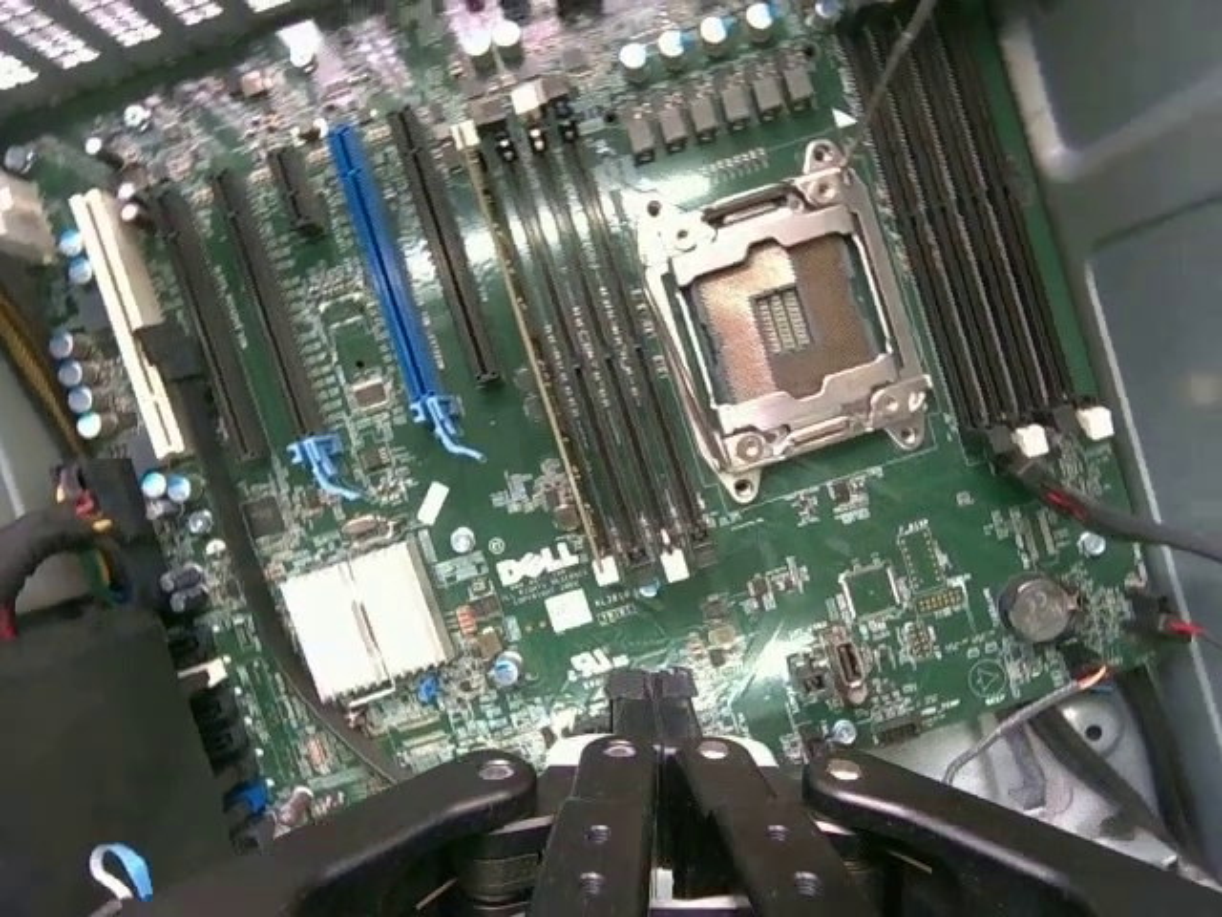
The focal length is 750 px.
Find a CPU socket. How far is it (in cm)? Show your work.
Location: (774, 287)
Opposite edges: (741, 195), (824, 445)
Apparent size = sqrt((824 - 741)^2 + (445 - 195)^2) = 263 px
Real size: about 8.3 cm
Distance = focal length * real size / apparent size = 750 * 8.3 / 263 = 23.7 cm
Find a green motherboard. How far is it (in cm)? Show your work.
Location: (562, 520)
Opposite edges: (233, 488), (1052, 247)
Apparent size = sqrt((1052 - 233)^2 + (488 - 247)^2) = 854 px
Real size: about 28.0 cm
Distance = focal length * real size / apparent size = 750 * 28.0 / 854 = 24.6 cm
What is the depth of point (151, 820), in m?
0.200
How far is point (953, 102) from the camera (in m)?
0.236
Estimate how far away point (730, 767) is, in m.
0.105
